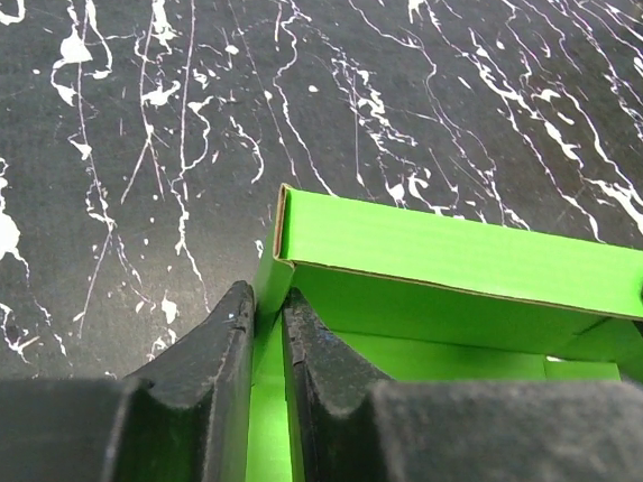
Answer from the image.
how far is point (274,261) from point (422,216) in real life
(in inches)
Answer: I'd say 1.7 inches.
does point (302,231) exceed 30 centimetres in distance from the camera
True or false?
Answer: False.
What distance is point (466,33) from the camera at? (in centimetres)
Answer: Its depth is about 33.4 centimetres.
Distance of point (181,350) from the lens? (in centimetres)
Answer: Estimated at 9.2 centimetres.
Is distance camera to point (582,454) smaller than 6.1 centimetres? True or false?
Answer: True.
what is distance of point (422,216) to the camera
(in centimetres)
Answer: Roughly 13.3 centimetres from the viewpoint.
